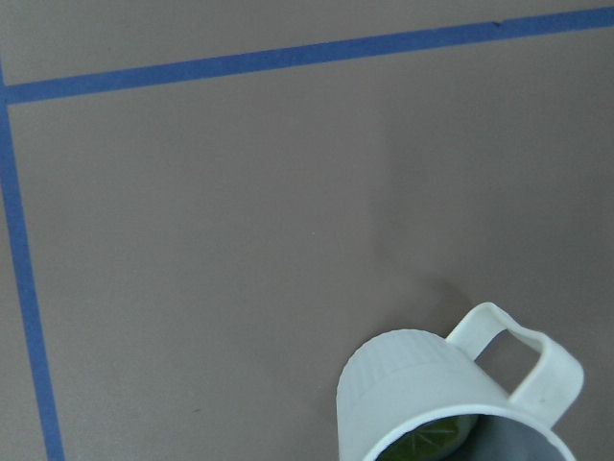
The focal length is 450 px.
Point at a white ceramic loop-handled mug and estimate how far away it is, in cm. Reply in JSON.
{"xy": [408, 378], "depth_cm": 18.8}
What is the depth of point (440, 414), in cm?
16.1
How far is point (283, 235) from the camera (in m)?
0.238
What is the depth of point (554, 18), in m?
0.226
